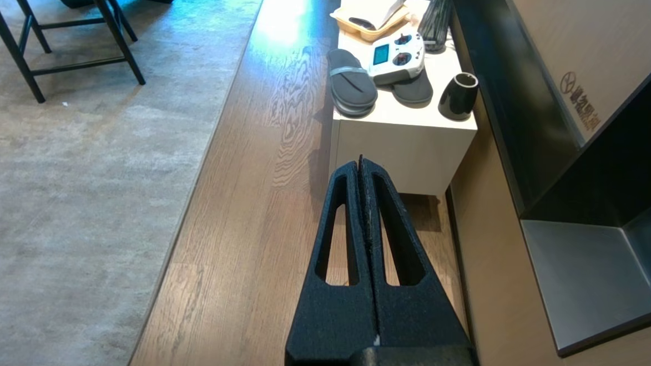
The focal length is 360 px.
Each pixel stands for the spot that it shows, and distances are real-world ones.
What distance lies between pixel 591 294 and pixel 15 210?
5.371 feet

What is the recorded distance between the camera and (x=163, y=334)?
3.135 feet

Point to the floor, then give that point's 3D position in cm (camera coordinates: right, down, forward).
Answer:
[240, 219], at (-29.0, 12.1, 118.6)

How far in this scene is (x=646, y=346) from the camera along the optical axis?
1.643 feet

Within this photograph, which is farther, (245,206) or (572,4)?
(245,206)

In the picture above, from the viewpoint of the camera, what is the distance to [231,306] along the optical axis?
100.8 cm

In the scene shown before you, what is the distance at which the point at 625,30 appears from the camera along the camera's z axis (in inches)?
22.10

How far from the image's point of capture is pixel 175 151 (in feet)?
4.43

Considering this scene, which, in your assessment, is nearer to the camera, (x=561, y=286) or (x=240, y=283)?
(x=561, y=286)

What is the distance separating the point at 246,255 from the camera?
3.636ft

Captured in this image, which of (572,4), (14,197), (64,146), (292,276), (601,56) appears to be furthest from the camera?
(64,146)

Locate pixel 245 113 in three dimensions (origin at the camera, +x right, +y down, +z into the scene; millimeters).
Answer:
(-343, -293, 1502)

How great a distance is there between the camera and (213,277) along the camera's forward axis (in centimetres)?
105.8

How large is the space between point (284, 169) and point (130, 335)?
0.71 m

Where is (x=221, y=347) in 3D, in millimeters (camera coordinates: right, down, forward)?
(-281, 443, 940)

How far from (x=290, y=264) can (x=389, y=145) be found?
47.0 centimetres

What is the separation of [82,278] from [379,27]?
118.6cm

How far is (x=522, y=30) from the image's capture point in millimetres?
848
